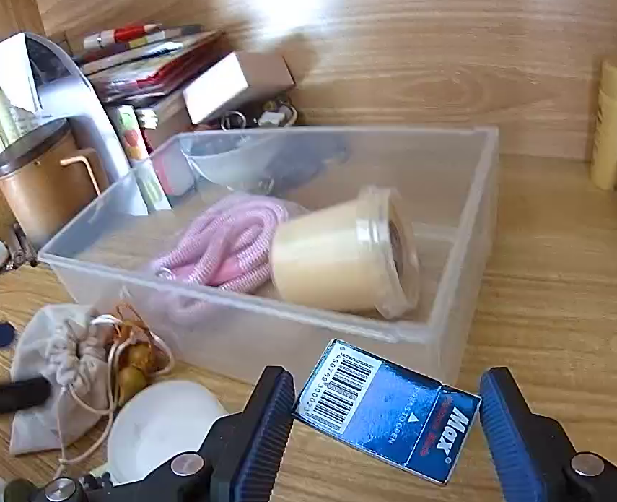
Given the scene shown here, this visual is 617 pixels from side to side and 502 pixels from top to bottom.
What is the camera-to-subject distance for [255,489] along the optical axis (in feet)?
0.264

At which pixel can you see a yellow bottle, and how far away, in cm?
(610, 129), 26.2 cm

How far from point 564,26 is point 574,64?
3.3 centimetres

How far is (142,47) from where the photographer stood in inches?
15.02

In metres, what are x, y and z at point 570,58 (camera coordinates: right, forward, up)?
(0.202, 0.287, 0.159)

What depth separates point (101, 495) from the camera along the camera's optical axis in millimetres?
75

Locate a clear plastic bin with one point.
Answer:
(461, 250)

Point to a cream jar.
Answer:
(340, 259)

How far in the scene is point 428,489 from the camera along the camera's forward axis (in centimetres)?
16.6

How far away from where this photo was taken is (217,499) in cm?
7.2

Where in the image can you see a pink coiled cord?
[233, 237]

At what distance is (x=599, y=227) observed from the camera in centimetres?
26.6

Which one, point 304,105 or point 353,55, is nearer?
point 353,55

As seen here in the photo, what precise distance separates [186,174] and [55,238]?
14.1 cm

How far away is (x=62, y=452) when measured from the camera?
0.219 m

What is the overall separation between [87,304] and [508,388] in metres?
0.259

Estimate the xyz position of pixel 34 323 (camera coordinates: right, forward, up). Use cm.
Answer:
(-16.9, 23.4, -4.1)

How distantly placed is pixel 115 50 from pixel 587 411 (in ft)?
1.612

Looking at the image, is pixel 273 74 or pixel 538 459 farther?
pixel 273 74

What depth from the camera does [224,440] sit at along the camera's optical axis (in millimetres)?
88

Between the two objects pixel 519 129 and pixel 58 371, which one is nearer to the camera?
pixel 58 371

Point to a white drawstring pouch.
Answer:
(58,373)
